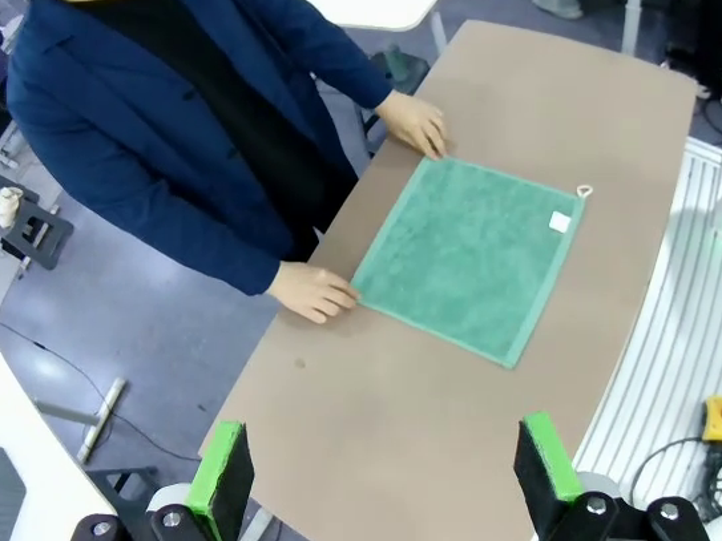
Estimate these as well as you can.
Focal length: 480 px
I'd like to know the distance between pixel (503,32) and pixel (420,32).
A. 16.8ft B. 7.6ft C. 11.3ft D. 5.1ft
D.
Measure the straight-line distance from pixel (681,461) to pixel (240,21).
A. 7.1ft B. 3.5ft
B.
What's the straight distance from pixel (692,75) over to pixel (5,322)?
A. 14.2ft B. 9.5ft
A.
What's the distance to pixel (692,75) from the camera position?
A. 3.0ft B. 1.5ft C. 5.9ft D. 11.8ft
C.
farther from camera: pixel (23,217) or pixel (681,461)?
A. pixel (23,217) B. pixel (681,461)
A.
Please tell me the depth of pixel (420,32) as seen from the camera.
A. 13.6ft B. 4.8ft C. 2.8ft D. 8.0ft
D.
